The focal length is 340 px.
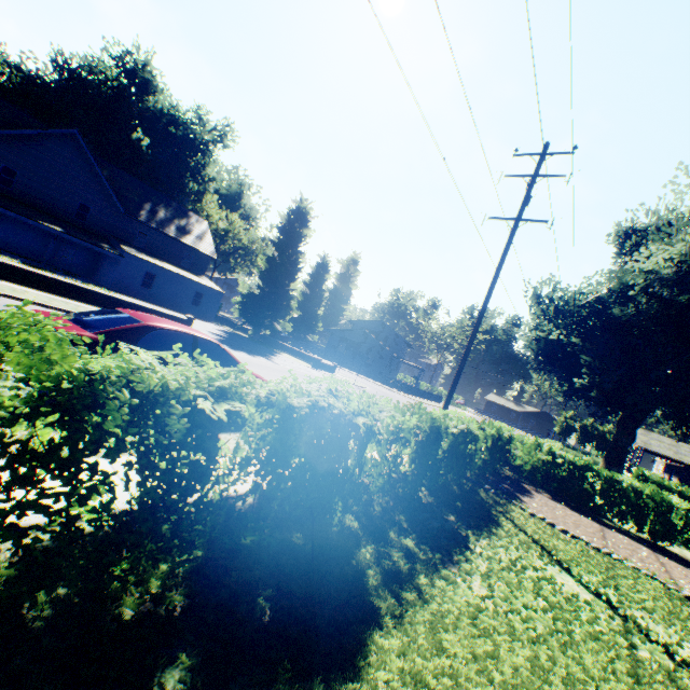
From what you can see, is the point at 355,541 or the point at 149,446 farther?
the point at 355,541

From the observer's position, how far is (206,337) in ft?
22.3

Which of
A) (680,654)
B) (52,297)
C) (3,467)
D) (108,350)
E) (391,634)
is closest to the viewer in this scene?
(3,467)

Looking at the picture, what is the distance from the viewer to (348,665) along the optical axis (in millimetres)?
2715

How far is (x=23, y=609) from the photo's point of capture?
2287mm

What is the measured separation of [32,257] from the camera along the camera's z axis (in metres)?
28.8

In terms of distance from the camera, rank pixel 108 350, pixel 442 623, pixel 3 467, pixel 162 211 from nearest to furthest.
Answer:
pixel 3 467 → pixel 108 350 → pixel 442 623 → pixel 162 211

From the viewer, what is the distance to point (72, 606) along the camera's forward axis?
7.72 feet

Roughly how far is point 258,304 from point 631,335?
30.5 meters

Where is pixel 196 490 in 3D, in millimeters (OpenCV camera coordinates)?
(-1244, 1217, 2895)

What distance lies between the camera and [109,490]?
2.38 m

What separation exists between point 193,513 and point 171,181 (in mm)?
52568

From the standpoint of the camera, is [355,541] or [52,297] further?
[52,297]

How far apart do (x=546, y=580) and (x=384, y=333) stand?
193 feet

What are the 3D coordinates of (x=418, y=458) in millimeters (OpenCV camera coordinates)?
(1446, 2227, 6754)

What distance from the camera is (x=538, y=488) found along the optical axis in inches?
561

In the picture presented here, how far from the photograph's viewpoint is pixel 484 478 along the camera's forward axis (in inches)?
480

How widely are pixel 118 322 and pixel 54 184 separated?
109ft

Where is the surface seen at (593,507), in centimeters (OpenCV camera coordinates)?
(959, 626, 1331)

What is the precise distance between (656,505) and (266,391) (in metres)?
15.5

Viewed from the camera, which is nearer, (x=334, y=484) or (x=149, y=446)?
(x=149, y=446)

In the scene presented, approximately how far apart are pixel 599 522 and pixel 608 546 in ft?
11.1

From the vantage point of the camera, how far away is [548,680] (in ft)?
11.2
